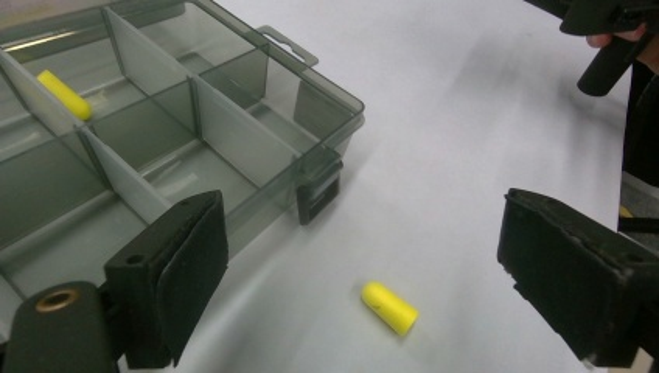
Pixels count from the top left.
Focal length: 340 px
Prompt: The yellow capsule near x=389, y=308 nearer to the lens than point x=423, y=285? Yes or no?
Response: yes

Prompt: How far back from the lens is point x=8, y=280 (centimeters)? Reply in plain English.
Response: In camera coordinates, point x=8, y=280 has a depth of 12 cm.

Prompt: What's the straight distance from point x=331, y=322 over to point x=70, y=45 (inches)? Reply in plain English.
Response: The segment joining point x=331, y=322 and point x=70, y=45 has a length of 7 in.

